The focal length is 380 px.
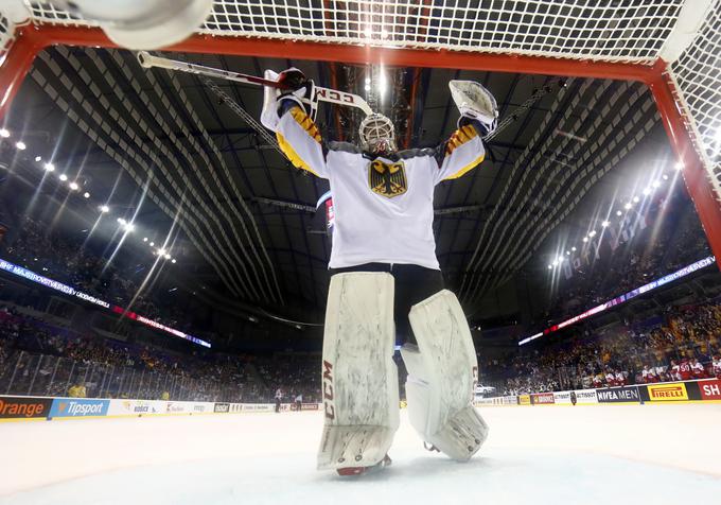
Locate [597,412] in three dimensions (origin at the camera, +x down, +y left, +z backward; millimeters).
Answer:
(2676, -3974, -6309)

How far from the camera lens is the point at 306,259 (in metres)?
20.0

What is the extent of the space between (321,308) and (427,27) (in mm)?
26035

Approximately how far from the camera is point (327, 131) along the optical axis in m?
9.95

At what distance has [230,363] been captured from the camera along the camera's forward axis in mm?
23828

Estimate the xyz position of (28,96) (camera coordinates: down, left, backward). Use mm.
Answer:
(-4038, 8581, -9711)

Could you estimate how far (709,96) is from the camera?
1527mm

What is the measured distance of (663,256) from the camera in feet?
44.4

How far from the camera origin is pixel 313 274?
21531 mm

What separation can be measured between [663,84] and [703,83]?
0.13 m

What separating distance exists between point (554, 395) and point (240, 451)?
13672 mm

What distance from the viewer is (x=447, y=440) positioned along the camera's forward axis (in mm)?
1551

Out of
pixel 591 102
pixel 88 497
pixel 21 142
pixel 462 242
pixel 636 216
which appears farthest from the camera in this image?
pixel 462 242

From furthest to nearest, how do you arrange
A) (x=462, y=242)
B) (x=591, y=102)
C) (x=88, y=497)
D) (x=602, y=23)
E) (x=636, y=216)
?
(x=462, y=242), (x=636, y=216), (x=591, y=102), (x=602, y=23), (x=88, y=497)

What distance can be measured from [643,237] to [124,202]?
804 inches

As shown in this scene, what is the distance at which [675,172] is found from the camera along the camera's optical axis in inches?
475

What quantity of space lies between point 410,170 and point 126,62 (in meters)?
9.40

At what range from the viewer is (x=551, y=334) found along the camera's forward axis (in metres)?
20.8

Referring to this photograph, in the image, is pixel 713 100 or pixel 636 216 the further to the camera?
pixel 636 216

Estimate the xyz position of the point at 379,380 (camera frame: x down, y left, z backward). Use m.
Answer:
(0.50, -0.07, -1.47)

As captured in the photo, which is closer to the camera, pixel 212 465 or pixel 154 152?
pixel 212 465

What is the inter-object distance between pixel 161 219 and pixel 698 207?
17946mm

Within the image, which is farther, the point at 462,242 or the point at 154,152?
the point at 462,242
